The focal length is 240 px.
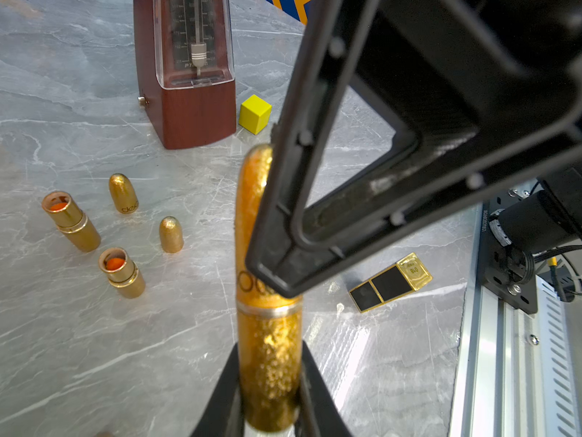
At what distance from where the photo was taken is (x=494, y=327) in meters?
0.297

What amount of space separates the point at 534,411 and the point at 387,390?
0.522 ft

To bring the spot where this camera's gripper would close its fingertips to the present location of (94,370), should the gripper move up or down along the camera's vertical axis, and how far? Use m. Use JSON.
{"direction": "down", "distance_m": 0.051}

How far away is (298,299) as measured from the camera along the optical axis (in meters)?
0.069

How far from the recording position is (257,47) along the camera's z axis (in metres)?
0.430

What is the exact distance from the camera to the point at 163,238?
0.198 metres

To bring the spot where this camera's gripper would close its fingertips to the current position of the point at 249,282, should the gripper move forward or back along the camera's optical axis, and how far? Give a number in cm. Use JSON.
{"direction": "back", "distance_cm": 3.0}

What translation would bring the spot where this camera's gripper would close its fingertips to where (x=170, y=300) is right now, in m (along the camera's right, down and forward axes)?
(-0.094, 0.016, 0.102)

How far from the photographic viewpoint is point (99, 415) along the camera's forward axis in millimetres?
153

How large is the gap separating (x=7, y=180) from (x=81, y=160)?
0.192 ft

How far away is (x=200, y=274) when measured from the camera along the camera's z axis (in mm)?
216

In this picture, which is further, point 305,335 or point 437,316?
point 437,316

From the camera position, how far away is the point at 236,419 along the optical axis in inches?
2.38

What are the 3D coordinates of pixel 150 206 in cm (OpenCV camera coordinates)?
(-13.9, -1.1, 23.0)

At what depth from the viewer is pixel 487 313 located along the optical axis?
0.304m

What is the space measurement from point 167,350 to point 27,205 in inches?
6.79

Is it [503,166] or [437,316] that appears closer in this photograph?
[503,166]

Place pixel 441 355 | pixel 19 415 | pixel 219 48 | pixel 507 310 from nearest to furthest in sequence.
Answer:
pixel 19 415
pixel 219 48
pixel 441 355
pixel 507 310

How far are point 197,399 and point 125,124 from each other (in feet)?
0.888

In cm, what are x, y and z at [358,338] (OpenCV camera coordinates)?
(6.2, 10.5, 23.7)

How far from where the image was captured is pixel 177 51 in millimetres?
213

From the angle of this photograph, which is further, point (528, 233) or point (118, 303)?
point (528, 233)

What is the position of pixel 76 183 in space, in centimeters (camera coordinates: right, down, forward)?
(-20.6, -3.2, 21.8)

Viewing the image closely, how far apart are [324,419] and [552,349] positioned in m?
0.391

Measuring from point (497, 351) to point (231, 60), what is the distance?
40.2 centimetres

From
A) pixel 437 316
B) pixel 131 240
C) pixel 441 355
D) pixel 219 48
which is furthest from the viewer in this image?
pixel 437 316

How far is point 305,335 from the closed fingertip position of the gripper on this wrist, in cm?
13.7
